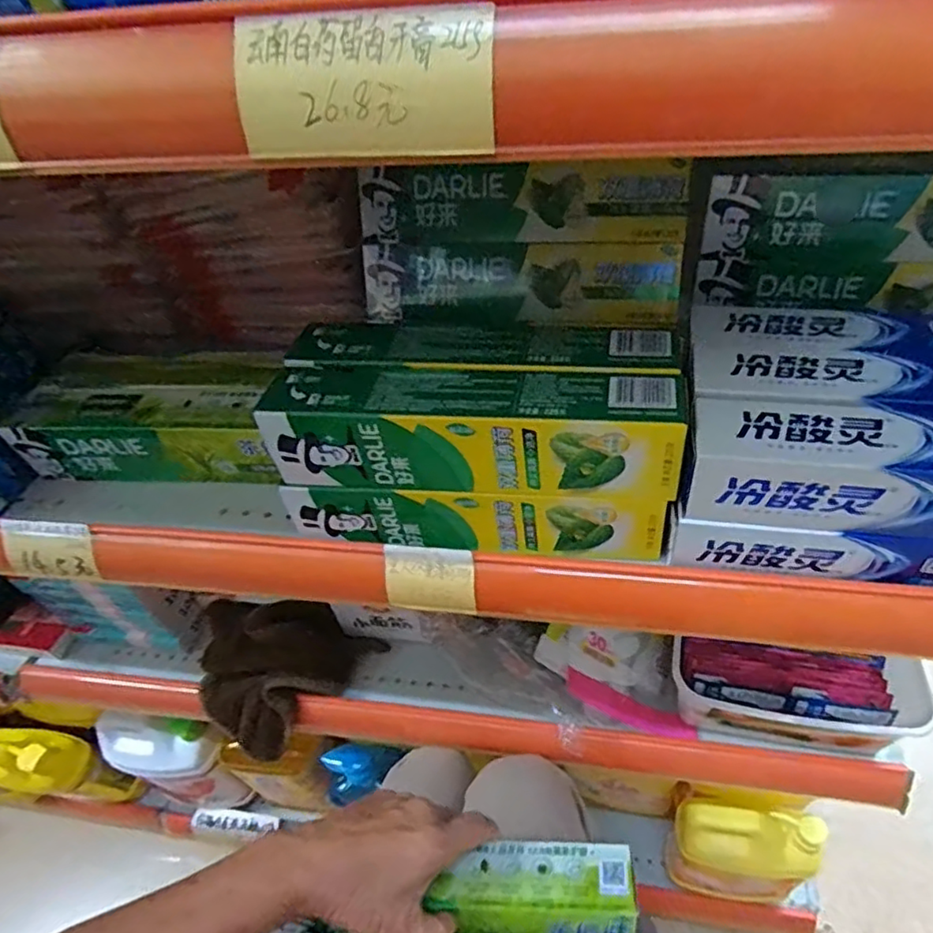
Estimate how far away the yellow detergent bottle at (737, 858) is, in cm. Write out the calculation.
Edges: (666, 844), (821, 863)
Actual size ≈ 18.9 cm
Apparent size = sqrt((821 - 666)^2 + (863 - 844)^2) = 156 px
Focal length ≈ 620 px
Distance = focal length * actual size / apparent size = 620 * 18.9 / 156 = 75.1 cm
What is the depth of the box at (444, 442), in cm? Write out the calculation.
Edges: (255, 425), (686, 437)
Actual size ≈ 25.4 cm
Apparent size = sqrt((686 - 255)^2 + (437 - 425)^2) = 431 px
Distance = focal length * actual size / apparent size = 620 * 25.4 / 431 = 36.5 cm
